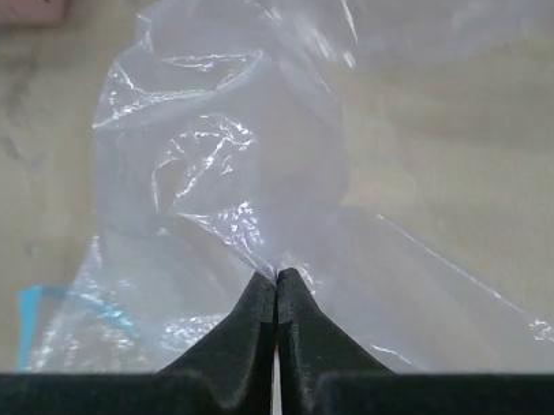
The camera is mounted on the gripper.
1. Depth order question: does point (131,34) come after point (493,382) going away from the camera?
Yes.
2. How far away does point (339,120) sit from the point where this was shot?
The camera sees point (339,120) at a depth of 0.318 m.
3. how far away is point (367,66) from the camera in this shot
Point (367,66) has a depth from the camera of 0.312 m.
4. Would you say point (504,7) sits under 0.2 m away from the camera?
No.
5. How much is the distance from point (330,56) to point (498,157)?
The Euclidean distance from point (330,56) to point (498,157) measures 0.116 m.
6. How far away from the viewer does point (330,56) sit?
Measured from the camera, point (330,56) is 0.324 m away.
